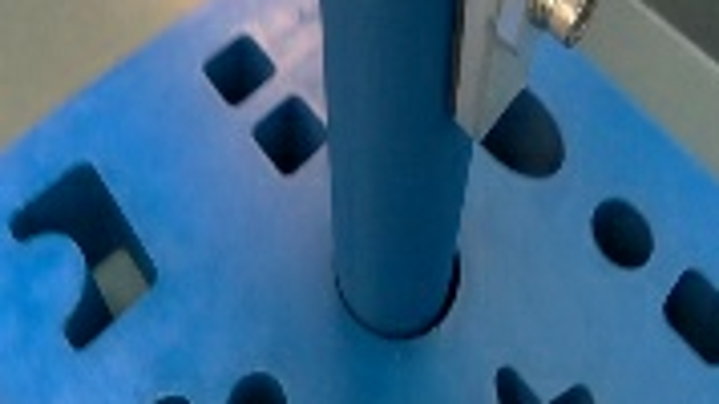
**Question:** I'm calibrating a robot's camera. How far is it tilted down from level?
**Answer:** About 58°

